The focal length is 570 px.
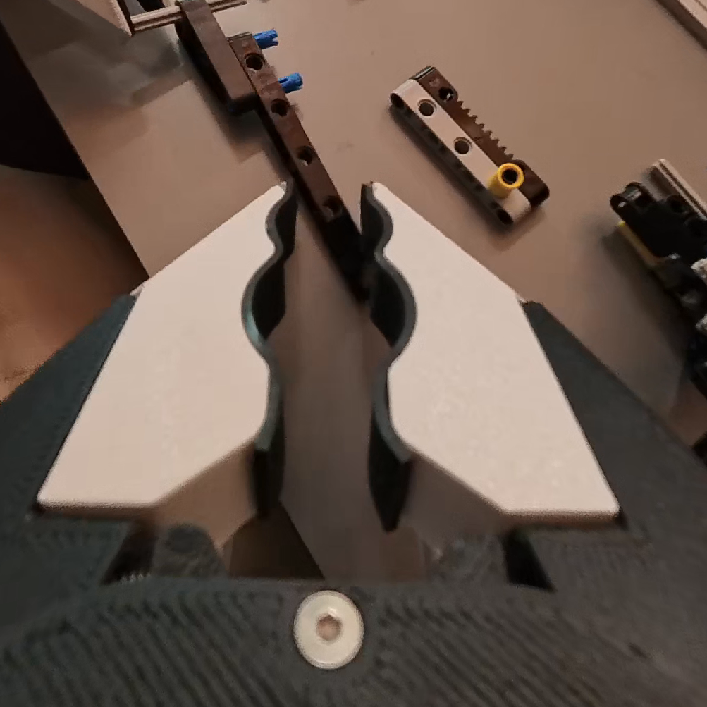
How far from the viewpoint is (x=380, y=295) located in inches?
4.35

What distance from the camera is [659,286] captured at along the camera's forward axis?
175 millimetres

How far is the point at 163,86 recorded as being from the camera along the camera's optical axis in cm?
15.8

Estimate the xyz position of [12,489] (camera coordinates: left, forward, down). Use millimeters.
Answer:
(39, 68, 15)

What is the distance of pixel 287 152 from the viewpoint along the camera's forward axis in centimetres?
15.6

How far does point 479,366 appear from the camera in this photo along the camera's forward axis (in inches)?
3.31

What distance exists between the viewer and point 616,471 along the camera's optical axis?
0.07m

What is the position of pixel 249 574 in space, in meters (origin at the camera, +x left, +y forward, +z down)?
(0.027, 0.159, 0.054)

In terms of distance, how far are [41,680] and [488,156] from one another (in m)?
0.15

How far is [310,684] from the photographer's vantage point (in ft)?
0.17

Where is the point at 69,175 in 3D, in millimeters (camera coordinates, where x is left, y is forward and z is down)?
(108, 202, -68)

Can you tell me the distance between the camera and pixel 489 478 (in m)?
0.07

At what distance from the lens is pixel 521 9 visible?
179 millimetres
